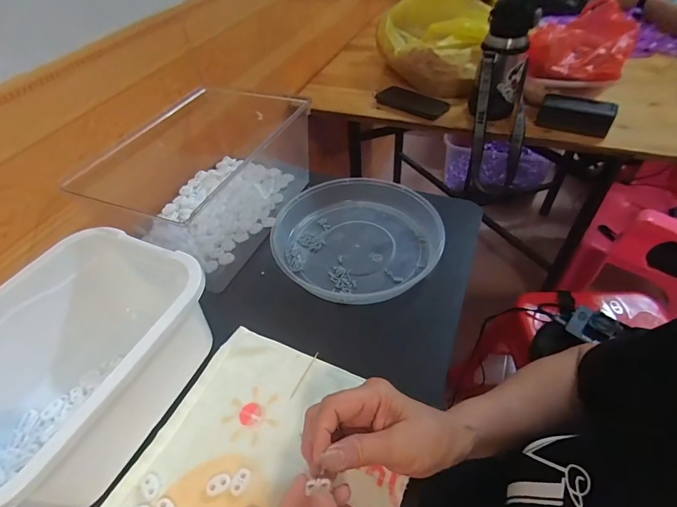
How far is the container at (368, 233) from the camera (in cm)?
54.5
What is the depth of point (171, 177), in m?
0.523
